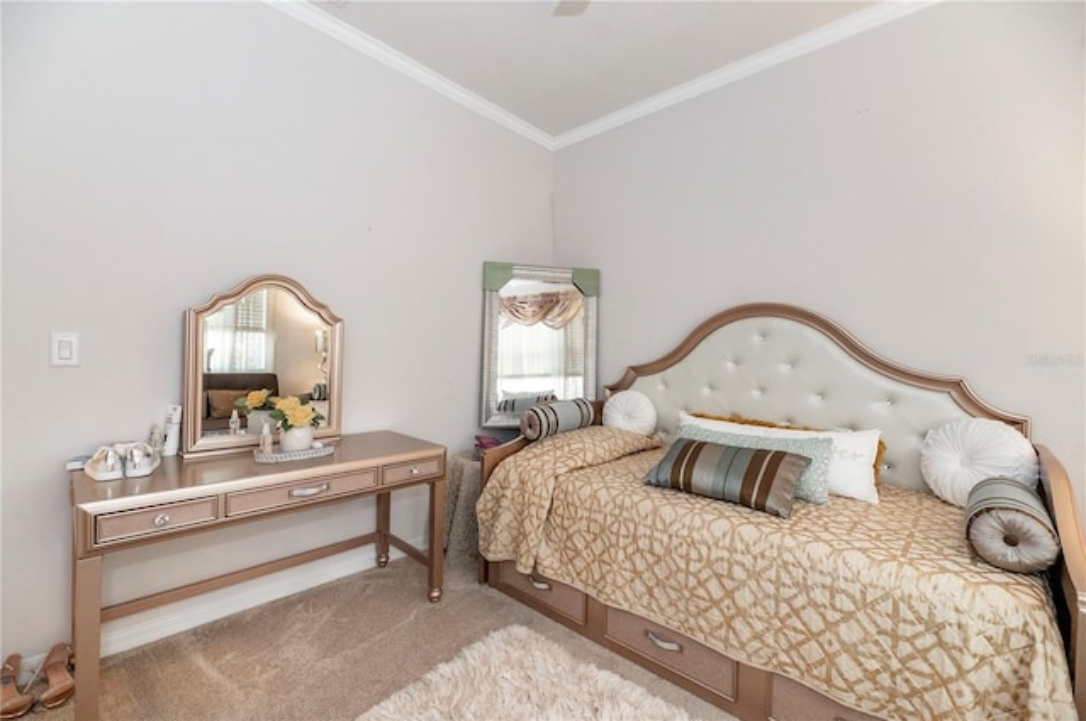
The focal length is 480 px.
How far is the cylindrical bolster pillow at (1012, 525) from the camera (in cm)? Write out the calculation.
Endpoints: (1012, 479), (1012, 573)
True span ≈ 24.3 cm
Span in pixels = 573 − 479 = 94 px
Distance from the camera = focal length × true span / span in pixels = 480 × 24.3 / 94 = 124.1 cm
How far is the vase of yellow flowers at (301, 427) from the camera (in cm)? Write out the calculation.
Endpoints: (294, 396), (294, 452)
True span ≈ 22.5 cm
Span in pixels = 452 − 396 = 56 px
Distance from the camera = focal length × true span / span in pixels = 480 × 22.5 / 56 = 192.9 cm
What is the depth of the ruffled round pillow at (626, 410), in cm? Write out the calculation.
Endpoints: (602, 412), (657, 412)
True span ≈ 30.9 cm
Span in pixels = 657 − 602 = 55 px
Distance from the camera = focal length × true span / span in pixels = 480 × 30.9 / 55 = 269.7 cm
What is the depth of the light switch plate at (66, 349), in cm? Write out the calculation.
Endpoints: (64, 332), (64, 366)
True span ≈ 11.7 cm
Span in pixels = 366 − 332 = 34 px
Distance from the camera = focal length × true span / span in pixels = 480 × 11.7 / 34 = 165.2 cm
